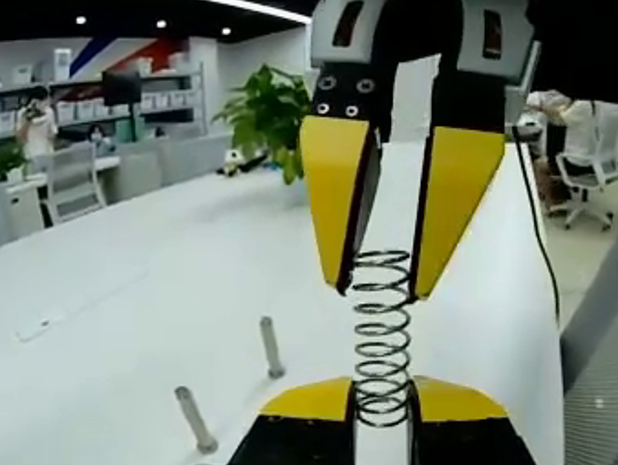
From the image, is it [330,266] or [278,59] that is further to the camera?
[278,59]

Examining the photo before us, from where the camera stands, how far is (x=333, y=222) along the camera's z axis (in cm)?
10.3

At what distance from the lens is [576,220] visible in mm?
2688

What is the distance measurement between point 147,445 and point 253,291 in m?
0.274

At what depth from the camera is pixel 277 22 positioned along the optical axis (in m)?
5.922

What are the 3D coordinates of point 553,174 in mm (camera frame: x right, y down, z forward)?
(1930, -441, 2611)

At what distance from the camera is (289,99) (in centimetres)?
80.4

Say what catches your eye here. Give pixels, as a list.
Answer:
- spring (381, 334)

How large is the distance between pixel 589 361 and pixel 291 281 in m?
0.376

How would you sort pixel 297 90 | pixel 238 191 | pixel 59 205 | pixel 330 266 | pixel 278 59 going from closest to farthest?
pixel 330 266 → pixel 297 90 → pixel 238 191 → pixel 59 205 → pixel 278 59

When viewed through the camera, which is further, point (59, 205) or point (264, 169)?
point (59, 205)

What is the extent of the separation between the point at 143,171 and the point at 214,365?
2.497 metres

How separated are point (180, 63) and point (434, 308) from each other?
693.6cm

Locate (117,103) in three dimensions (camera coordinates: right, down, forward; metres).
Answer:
(-2.287, -1.395, 3.929)

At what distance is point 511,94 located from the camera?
0.102 metres

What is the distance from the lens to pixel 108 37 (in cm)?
532.8

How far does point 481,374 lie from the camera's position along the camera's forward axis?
11.43 inches

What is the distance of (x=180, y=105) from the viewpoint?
608.7 centimetres
